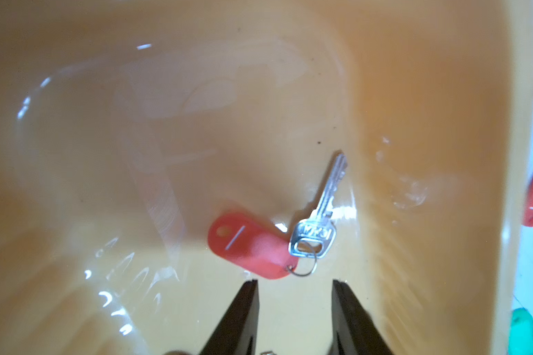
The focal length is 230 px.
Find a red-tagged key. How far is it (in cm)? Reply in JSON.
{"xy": [249, 245], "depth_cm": 11.6}
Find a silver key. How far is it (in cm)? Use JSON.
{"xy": [314, 232], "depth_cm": 12.1}
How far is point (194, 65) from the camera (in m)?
0.091
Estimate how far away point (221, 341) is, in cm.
6.4
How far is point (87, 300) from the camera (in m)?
0.114
